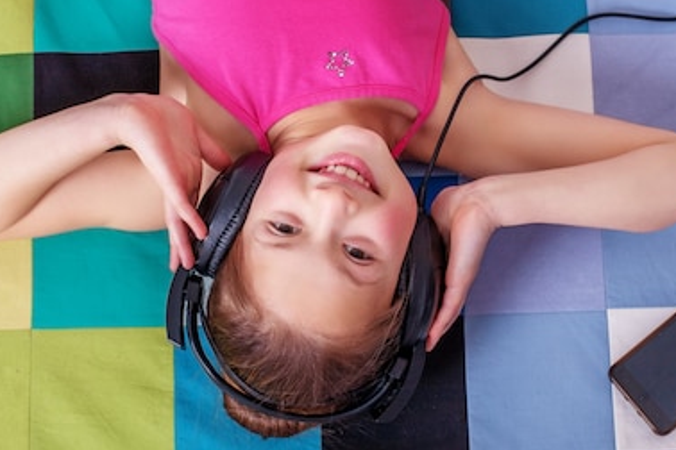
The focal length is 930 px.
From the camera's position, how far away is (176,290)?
3.16 ft

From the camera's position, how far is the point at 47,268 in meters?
1.18

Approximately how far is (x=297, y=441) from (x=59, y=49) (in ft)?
1.93

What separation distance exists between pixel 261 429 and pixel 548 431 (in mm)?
357

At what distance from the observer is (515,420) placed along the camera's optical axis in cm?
116

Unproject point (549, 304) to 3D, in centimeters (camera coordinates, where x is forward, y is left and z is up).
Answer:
(117, -27, -10)

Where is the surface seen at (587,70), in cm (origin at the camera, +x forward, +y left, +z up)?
(120, -33, 20)

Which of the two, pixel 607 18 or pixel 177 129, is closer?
pixel 177 129

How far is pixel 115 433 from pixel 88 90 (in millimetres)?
433

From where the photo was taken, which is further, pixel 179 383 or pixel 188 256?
pixel 179 383

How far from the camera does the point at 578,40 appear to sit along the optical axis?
3.94ft

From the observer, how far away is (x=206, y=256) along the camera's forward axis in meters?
0.93

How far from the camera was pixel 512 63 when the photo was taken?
1.20m

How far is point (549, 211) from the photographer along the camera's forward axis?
1.05 metres

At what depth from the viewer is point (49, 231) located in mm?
1128

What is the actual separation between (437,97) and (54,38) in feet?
1.67

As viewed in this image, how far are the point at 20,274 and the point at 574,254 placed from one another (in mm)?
699

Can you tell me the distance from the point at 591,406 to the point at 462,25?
515mm

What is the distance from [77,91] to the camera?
120 cm

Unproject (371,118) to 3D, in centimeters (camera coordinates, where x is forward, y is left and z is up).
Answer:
(107, -4, 12)
